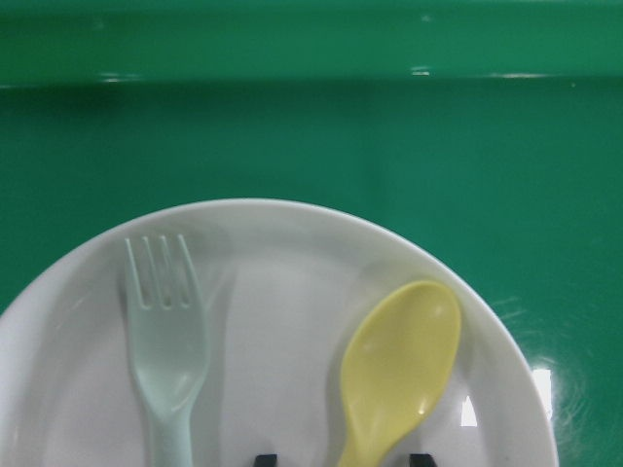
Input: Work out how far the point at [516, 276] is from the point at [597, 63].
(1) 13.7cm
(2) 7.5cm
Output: (2) 7.5cm
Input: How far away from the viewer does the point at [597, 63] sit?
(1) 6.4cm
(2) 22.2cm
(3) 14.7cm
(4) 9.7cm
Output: (3) 14.7cm
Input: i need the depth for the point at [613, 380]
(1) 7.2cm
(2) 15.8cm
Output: (2) 15.8cm
